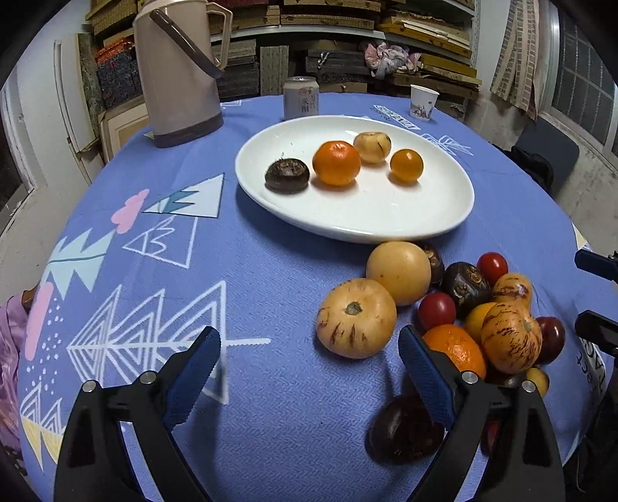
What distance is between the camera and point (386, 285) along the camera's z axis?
0.136 m

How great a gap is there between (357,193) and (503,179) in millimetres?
312

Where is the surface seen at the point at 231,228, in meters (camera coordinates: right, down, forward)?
(-0.071, -0.031, 0.205)

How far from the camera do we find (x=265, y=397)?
11.8 cm

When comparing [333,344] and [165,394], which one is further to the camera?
[333,344]

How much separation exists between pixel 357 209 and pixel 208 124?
1.183 ft

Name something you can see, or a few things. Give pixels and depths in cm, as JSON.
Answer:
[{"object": "white plate", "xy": [386, 220], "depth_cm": 20.3}, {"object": "blue table", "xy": [270, 278], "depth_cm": 17.1}]

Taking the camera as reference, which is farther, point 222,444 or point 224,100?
point 224,100

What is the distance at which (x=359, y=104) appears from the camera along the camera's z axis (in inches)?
19.45

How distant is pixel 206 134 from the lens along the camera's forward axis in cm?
37.9

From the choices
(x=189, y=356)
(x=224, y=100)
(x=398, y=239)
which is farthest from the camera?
(x=224, y=100)

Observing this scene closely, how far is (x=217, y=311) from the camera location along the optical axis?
0.500 feet

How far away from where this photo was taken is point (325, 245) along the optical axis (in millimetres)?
192

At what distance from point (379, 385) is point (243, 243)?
149 mm

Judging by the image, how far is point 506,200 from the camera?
0.252 m

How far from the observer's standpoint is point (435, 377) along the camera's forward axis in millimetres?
73

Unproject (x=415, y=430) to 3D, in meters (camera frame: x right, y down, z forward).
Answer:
(0.052, 0.082, 0.087)

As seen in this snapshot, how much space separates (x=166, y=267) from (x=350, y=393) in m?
0.171
